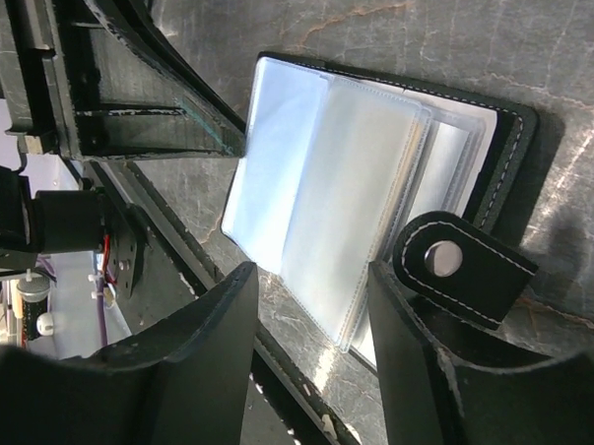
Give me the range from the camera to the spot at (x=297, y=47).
20.7 centimetres
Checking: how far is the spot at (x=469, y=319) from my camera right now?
11.9 centimetres
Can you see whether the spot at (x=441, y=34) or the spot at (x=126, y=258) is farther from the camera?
The spot at (x=126, y=258)
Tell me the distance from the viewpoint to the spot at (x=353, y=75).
17.5 centimetres
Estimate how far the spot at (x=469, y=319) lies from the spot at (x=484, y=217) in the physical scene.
3.1 centimetres
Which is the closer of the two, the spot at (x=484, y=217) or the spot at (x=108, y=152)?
The spot at (x=484, y=217)
